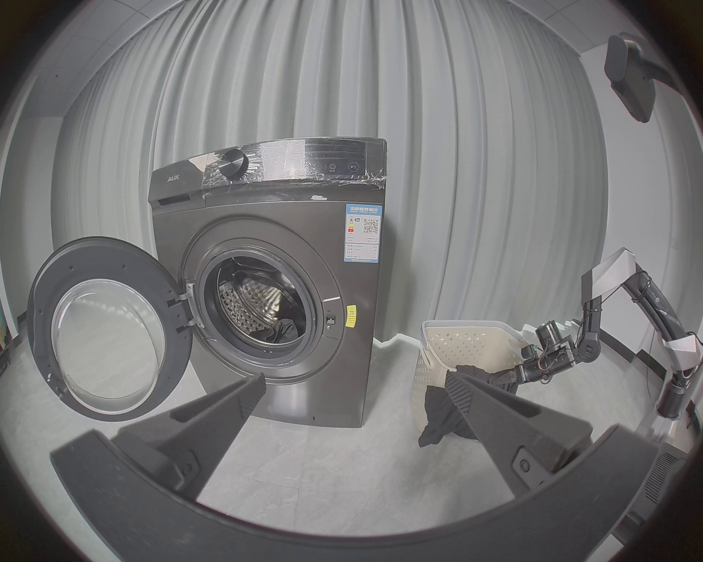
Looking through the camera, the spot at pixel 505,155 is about 0.729 meters away.
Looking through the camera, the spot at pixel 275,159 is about 0.307 meters away.
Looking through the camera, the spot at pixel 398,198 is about 0.818 meters away.
